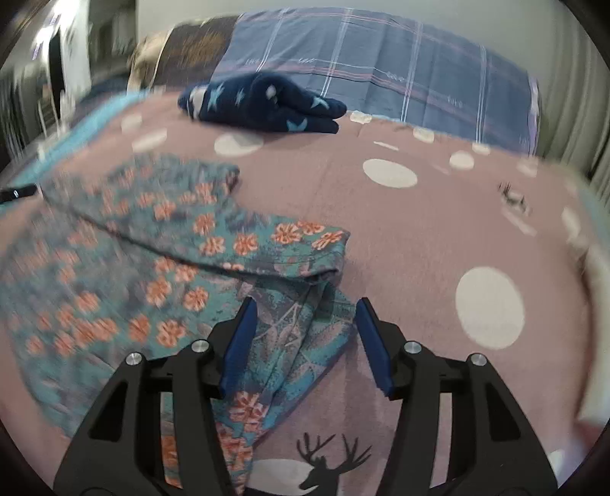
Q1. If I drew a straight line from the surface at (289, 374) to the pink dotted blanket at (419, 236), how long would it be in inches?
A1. 5.9 inches

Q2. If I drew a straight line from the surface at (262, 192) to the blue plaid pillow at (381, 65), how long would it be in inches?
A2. 33.0 inches

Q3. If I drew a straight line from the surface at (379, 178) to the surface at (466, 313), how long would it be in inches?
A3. 6.6 inches

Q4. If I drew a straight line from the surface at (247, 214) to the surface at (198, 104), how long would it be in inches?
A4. 14.5 inches

